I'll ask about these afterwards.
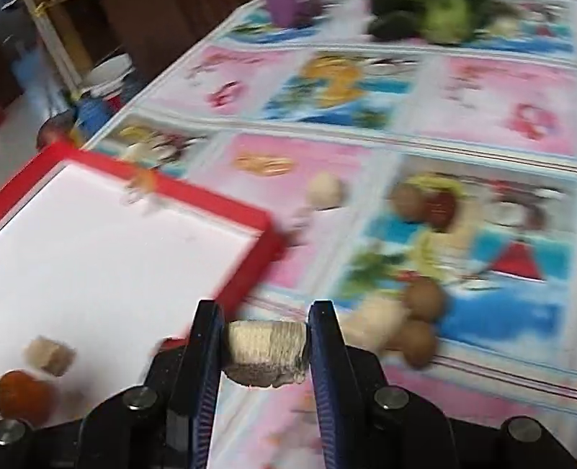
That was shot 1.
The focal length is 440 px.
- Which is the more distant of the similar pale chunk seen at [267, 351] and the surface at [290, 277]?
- the surface at [290, 277]
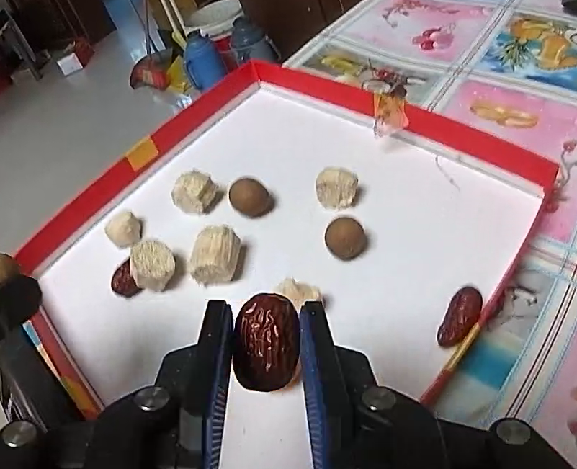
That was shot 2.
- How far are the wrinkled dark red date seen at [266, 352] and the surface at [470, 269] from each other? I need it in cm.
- ~14.7 cm
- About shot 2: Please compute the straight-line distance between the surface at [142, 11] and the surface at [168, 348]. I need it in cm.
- ~229.7 cm
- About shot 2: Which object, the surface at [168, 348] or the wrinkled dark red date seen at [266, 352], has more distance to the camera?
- the surface at [168, 348]
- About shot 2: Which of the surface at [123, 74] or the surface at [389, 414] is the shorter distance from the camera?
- the surface at [389, 414]
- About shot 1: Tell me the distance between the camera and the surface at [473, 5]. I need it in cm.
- ~36.2 cm
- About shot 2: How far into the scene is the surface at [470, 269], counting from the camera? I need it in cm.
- ~21.7 cm
